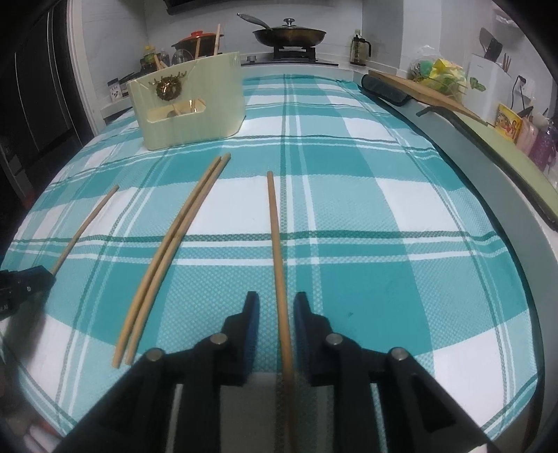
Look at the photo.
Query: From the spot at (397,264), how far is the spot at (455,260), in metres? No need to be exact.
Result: Approximately 0.06 metres
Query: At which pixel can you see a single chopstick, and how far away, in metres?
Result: (277,251), 0.15 metres
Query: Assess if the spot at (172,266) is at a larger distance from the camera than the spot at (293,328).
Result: Yes
